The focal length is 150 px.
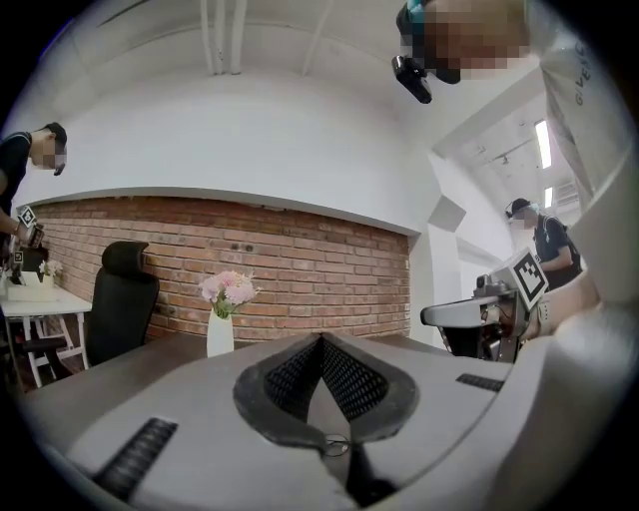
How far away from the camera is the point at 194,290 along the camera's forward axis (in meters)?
0.590

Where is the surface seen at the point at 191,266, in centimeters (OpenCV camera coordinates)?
(-64.9, 5.4, 60.4)

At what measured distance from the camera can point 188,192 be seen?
568 mm

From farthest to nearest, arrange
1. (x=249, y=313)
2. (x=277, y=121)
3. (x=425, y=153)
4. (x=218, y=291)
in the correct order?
(x=425, y=153) → (x=277, y=121) → (x=249, y=313) → (x=218, y=291)

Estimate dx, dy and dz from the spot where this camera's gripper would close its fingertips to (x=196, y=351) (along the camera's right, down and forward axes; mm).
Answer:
(-477, 305, 293)

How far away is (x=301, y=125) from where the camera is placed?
80.3 cm

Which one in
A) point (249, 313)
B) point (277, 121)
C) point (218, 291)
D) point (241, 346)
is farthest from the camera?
point (277, 121)

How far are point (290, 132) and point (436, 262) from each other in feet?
4.179

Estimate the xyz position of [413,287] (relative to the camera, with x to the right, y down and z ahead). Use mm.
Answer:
(663, 231, 973)

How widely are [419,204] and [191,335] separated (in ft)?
5.284

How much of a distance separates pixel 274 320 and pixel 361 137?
1392mm

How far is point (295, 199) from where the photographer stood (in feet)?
2.281

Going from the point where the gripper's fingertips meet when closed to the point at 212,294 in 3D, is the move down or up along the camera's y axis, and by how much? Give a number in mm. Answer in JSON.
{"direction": "down", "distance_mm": 42}

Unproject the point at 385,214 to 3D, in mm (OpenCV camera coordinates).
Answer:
(397, -262, 872)

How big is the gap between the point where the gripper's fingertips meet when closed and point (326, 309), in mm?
716

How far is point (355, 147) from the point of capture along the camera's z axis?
914mm

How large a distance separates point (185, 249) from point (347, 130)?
132.5 cm

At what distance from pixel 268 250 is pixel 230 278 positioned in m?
0.419

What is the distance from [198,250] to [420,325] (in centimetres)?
141.2

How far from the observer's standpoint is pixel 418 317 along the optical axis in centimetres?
88.9

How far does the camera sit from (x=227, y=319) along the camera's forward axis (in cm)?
35.0

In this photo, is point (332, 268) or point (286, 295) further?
point (332, 268)

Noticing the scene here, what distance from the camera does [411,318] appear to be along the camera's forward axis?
0.941 metres

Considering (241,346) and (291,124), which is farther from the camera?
(291,124)

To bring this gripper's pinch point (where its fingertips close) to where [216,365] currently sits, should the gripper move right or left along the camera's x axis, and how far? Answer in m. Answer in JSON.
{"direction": "left", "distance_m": 0.054}

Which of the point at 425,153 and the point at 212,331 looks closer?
the point at 212,331

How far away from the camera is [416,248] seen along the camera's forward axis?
0.990 metres
